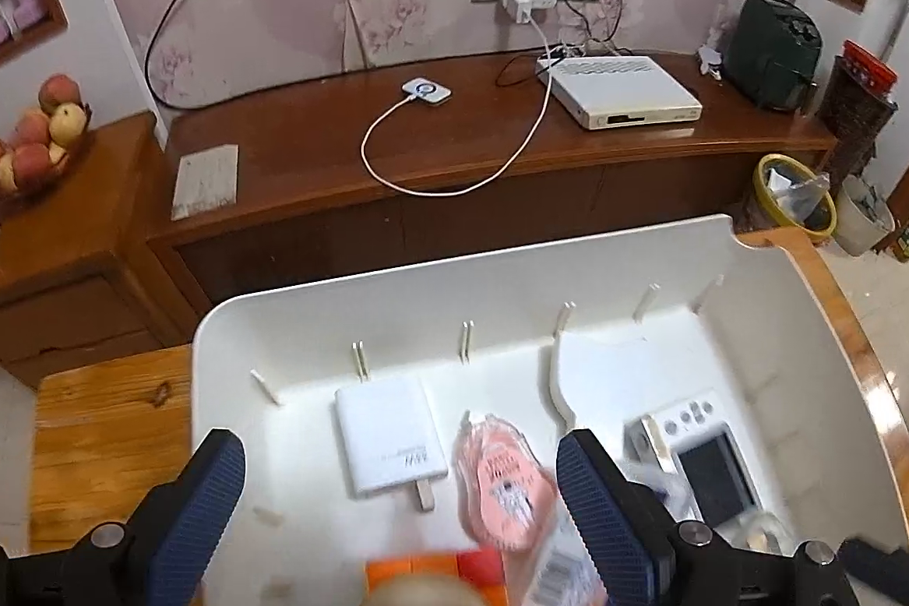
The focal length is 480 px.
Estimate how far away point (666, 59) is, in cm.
101.2
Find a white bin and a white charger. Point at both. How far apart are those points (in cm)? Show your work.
White bin: pixel (240, 349), depth ≈ 21.6 cm
White charger: pixel (391, 445), depth ≈ 22.0 cm
Offset in the image plane ≈ 8.4 cm
Depth offset = 22.0 - 21.6 = 0.4 cm
Straight-line distance = √(offset in the image plane² + depth offset²) = √(8.4² + 0.4²) = 8.4 cm
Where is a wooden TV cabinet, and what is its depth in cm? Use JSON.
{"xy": [473, 146], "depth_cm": 81.0}
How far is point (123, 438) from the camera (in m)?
0.255
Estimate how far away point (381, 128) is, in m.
0.854
